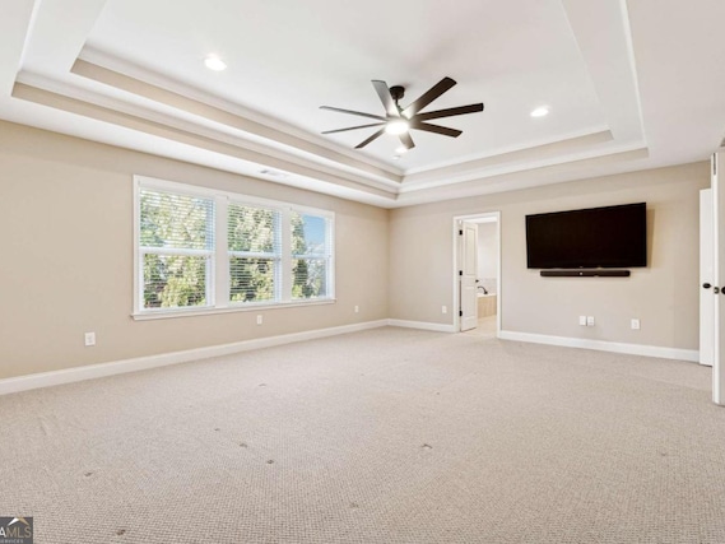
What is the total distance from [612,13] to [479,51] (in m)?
0.90

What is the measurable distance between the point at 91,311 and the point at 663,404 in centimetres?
531

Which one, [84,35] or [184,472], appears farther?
[84,35]

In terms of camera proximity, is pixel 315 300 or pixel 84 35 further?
pixel 315 300

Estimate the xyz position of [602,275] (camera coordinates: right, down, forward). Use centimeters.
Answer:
(329, 5, 513)

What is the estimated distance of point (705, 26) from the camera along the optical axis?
2.05 meters

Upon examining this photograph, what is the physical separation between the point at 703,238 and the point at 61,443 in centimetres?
630

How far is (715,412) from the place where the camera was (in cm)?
288

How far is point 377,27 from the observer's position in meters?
2.55

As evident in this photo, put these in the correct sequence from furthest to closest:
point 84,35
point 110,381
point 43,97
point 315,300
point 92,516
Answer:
point 315,300 > point 110,381 > point 43,97 > point 84,35 > point 92,516

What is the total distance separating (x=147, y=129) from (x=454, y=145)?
3586 millimetres

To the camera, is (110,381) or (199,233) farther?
(199,233)

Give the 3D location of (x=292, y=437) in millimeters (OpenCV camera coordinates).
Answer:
(-460, 1088, 2438)

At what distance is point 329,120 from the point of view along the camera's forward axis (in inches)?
161

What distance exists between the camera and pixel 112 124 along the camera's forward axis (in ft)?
10.9

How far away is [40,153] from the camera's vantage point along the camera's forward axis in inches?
137

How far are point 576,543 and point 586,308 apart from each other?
445cm

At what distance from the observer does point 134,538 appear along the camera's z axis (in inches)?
59.3

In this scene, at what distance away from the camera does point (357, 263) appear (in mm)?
6878

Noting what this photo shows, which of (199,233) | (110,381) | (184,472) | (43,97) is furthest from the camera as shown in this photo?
(199,233)

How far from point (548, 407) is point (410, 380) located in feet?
4.10

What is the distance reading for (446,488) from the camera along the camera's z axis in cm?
187

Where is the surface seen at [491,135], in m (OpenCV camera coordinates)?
(1.59, -1.68, 4.60)
